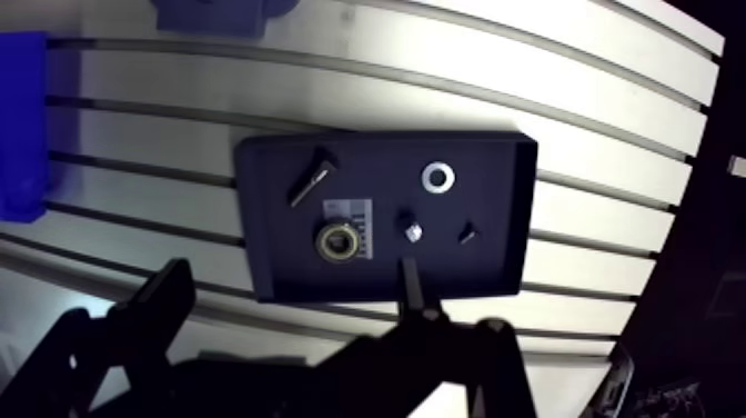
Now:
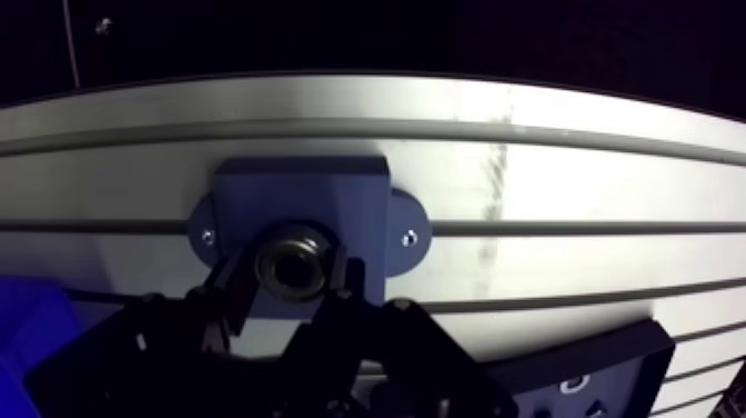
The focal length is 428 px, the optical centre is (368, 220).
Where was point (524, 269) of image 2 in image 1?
[378, 37]
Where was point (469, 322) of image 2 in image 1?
[328, 84]
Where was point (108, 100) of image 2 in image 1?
out of view
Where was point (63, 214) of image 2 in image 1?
out of view
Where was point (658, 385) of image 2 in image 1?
[529, 202]
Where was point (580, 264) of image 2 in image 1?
[429, 44]
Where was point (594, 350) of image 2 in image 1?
[450, 135]
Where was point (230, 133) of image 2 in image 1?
out of view
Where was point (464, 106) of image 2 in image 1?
out of view
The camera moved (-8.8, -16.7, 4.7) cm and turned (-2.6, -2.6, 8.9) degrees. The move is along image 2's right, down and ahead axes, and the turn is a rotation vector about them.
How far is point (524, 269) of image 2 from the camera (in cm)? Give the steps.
Same point in image 1: (378, 37)
Lens distortion: too large to triangulate
Depth by eye: about 22.3 cm
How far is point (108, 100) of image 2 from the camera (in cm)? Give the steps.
Same point in image 1: out of view, so can't triangulate
Depth by eye: about 17.4 cm
